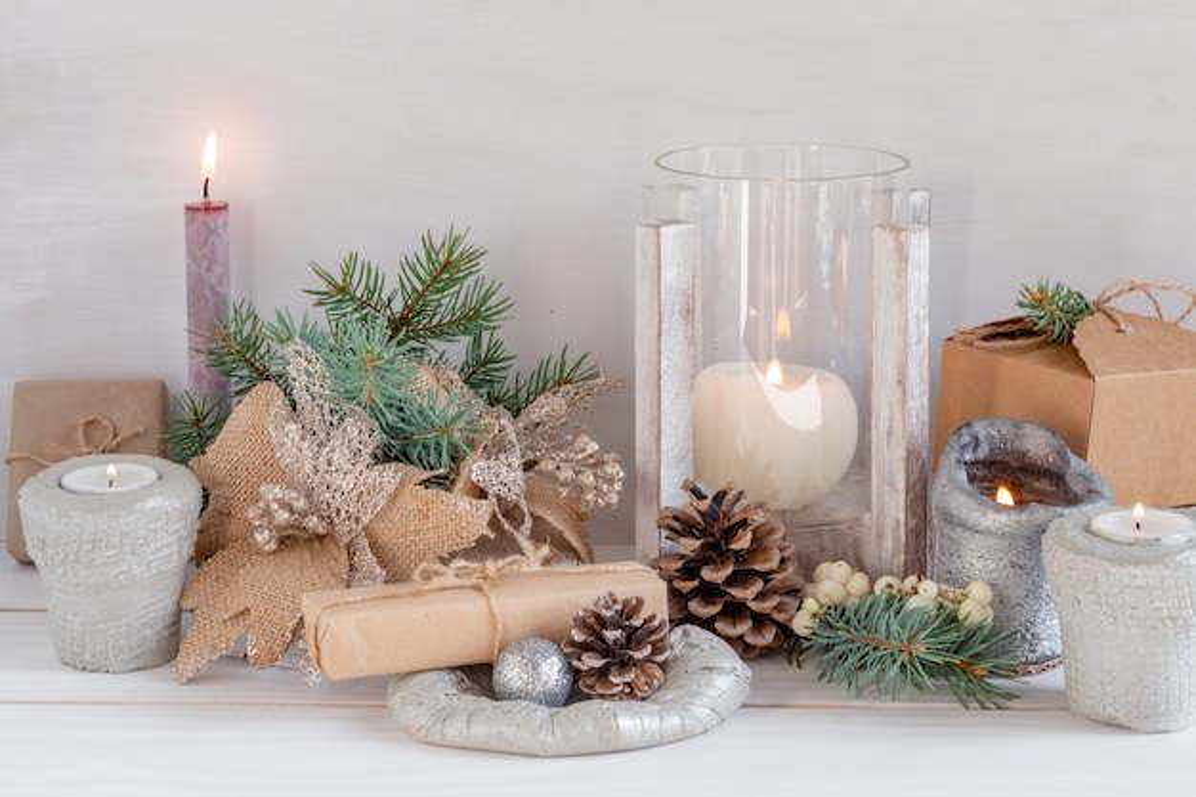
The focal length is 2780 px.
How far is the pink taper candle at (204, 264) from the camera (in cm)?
125.3
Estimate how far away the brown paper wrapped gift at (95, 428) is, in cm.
129.3
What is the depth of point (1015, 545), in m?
1.16
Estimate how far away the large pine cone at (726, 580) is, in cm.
117.4
